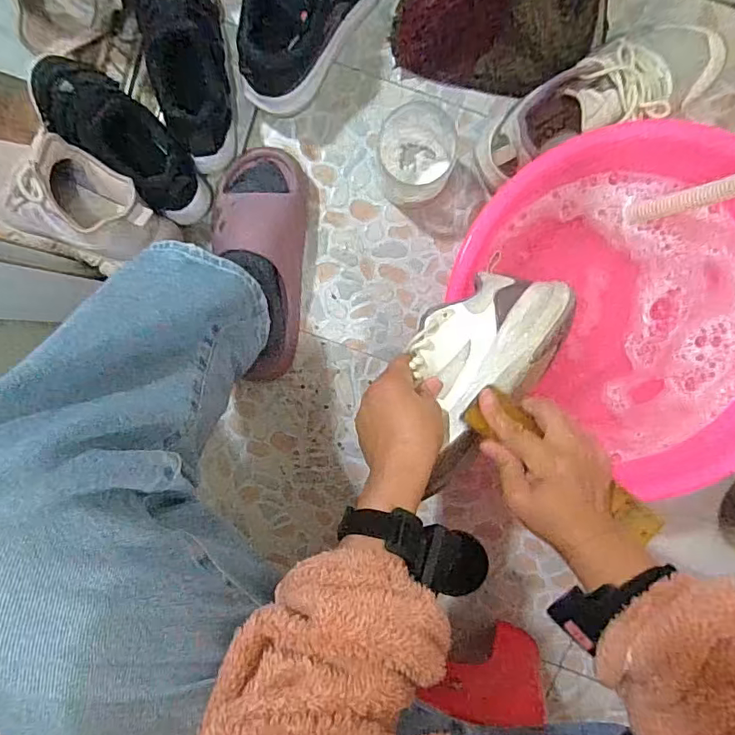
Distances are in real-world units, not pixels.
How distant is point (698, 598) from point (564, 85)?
0.471 meters

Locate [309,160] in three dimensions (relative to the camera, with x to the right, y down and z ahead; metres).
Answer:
(-0.070, -0.240, 0.656)

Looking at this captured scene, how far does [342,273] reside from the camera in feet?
2.182

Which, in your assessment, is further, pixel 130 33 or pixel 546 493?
pixel 130 33

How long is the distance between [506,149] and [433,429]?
306 mm

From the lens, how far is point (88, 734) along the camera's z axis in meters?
0.258

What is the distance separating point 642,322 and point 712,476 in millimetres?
181

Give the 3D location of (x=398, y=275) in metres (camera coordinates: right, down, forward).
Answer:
(0.036, -0.108, 0.667)

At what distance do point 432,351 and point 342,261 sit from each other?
0.224 meters

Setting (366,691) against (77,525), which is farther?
(366,691)

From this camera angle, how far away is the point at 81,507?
26.9cm

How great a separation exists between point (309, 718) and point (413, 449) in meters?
0.202

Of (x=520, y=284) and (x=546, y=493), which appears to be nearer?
(x=546, y=493)

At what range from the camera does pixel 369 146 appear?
2.145 ft

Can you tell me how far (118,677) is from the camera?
0.263 m

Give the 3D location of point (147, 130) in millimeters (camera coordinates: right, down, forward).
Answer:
(-229, -241, 571)

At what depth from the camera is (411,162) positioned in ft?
2.129

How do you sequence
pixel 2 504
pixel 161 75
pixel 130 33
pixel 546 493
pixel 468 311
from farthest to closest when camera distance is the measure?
1. pixel 130 33
2. pixel 161 75
3. pixel 468 311
4. pixel 546 493
5. pixel 2 504

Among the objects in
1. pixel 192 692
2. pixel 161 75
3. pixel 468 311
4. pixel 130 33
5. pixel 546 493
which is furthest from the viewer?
pixel 130 33

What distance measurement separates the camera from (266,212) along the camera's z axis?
59.5 cm

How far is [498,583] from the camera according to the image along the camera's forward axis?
26.74 inches

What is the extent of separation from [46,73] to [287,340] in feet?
1.220

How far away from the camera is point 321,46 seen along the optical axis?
1.916 feet
